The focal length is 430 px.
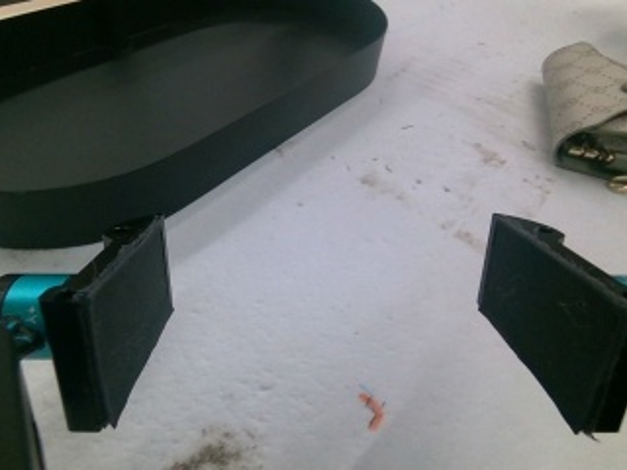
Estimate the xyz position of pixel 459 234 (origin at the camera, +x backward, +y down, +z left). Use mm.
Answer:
(-195, 0, -65)

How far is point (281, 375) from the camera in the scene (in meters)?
0.139

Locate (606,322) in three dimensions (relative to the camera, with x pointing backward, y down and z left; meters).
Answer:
(-0.071, 0.014, -0.047)

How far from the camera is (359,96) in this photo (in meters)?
0.273

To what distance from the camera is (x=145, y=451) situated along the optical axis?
11.7cm

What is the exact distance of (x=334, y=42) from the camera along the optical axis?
31.9 cm

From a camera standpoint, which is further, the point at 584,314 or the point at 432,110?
the point at 432,110

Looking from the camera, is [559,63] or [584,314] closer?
[584,314]

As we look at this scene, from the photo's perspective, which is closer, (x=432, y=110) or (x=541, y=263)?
(x=541, y=263)

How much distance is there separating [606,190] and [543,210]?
4.7cm

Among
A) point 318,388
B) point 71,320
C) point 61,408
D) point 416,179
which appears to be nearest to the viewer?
point 71,320

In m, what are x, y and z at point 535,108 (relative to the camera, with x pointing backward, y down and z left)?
(-0.289, -0.084, -0.146)

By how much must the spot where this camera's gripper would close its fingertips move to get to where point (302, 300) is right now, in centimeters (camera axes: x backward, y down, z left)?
(-4.6, 1.7, 0.7)

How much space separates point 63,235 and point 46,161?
59mm

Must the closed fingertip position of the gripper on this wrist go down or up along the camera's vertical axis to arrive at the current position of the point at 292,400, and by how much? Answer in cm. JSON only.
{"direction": "down", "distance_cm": 4.4}

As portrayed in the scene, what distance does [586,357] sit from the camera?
7.4 centimetres

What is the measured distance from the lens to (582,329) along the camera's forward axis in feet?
0.247

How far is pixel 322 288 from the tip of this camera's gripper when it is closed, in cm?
5.3

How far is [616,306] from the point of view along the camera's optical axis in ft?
0.227

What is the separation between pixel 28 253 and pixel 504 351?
182 mm

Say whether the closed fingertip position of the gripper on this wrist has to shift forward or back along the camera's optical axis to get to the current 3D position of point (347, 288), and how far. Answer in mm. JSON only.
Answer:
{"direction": "forward", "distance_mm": 53}

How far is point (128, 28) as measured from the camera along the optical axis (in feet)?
0.900

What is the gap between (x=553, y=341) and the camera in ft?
0.269

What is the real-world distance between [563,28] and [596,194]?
27.3cm

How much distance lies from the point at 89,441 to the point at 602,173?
0.266 metres

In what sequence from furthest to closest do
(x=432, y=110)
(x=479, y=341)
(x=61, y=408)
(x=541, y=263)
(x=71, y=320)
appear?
(x=432, y=110) → (x=479, y=341) → (x=61, y=408) → (x=541, y=263) → (x=71, y=320)

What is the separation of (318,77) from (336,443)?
0.174 metres
